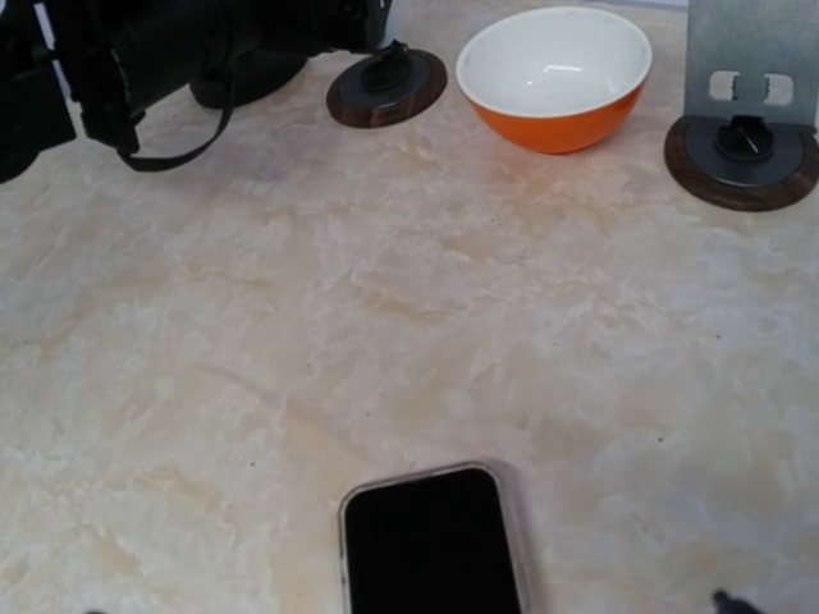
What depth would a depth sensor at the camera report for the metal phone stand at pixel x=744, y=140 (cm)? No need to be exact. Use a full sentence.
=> The range from the camera to the metal phone stand at pixel x=744, y=140 is 35 cm.
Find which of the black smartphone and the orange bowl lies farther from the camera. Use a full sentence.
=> Measured from the camera, the farther of the black smartphone and the orange bowl is the orange bowl.
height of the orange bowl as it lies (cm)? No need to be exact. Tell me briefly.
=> The orange bowl rises 6 cm from the work surface.
